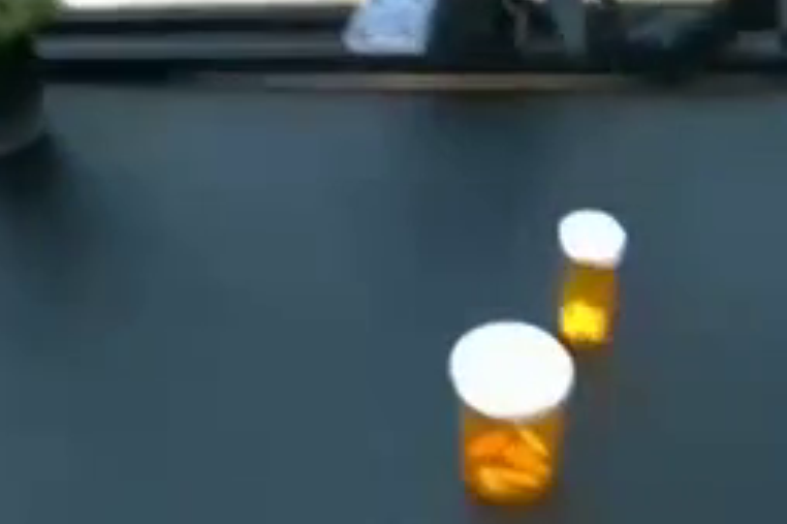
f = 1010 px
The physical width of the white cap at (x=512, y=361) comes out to 4.7 centimeters.
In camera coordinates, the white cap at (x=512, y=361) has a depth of 40.0 centimeters.
